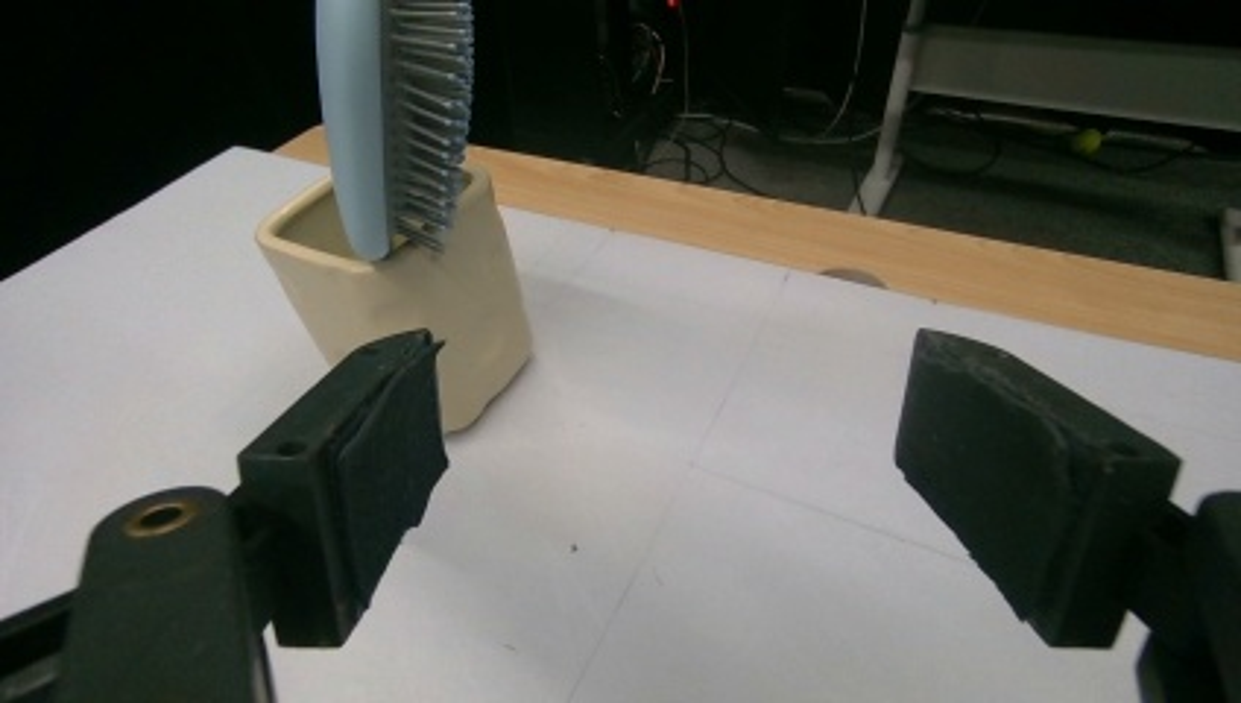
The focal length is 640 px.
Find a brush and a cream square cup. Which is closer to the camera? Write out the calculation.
Brush: pixel (393, 45), depth ≈ 17.3 cm
Cream square cup: pixel (446, 291), depth ≈ 26.1 cm
Comparison: 17.3 < 26.1
Closer: brush
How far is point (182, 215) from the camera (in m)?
0.498
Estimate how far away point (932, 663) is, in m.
0.219
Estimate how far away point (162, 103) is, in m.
1.109
